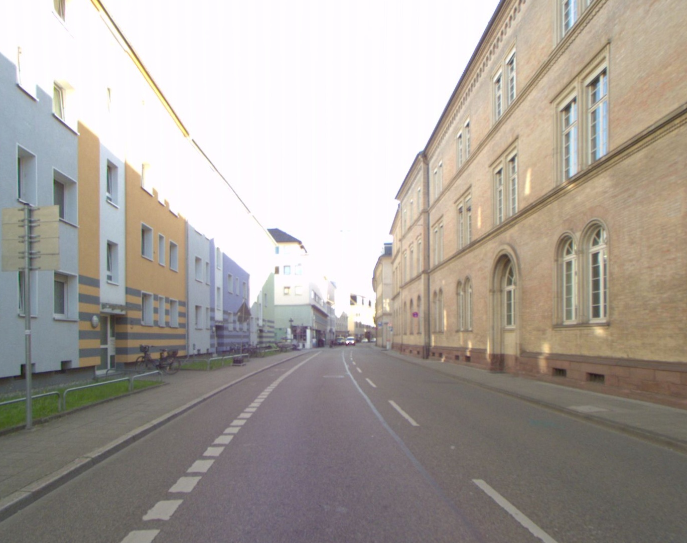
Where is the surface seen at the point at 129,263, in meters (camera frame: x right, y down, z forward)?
(-8.02, -0.30, 16.65)

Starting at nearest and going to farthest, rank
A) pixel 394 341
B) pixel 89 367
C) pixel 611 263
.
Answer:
pixel 611 263 → pixel 89 367 → pixel 394 341

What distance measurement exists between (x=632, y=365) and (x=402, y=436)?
669 centimetres

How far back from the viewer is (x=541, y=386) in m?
14.5

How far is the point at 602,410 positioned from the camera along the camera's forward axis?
10189mm

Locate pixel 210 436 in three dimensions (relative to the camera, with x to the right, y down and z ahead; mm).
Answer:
(-2254, 2767, 7187)

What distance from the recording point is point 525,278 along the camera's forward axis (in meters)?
17.0

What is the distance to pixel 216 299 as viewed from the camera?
2867 cm

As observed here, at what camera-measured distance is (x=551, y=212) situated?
1534cm

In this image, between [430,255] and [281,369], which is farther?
[430,255]

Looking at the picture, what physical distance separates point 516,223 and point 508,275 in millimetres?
2679

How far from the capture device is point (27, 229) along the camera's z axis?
6795mm

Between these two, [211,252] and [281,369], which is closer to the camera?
[281,369]

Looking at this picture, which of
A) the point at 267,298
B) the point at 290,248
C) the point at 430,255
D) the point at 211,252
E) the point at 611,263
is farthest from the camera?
the point at 290,248

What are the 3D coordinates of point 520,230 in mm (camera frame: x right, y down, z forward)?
(6333, -1365, 17702)

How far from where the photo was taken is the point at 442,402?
11480mm

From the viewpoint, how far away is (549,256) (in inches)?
603

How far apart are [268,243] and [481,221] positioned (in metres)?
30.1

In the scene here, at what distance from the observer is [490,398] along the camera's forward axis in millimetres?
12820

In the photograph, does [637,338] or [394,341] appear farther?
[394,341]

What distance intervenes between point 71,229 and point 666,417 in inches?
597

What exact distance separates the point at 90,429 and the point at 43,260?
9.64ft

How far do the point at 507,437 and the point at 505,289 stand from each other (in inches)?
510
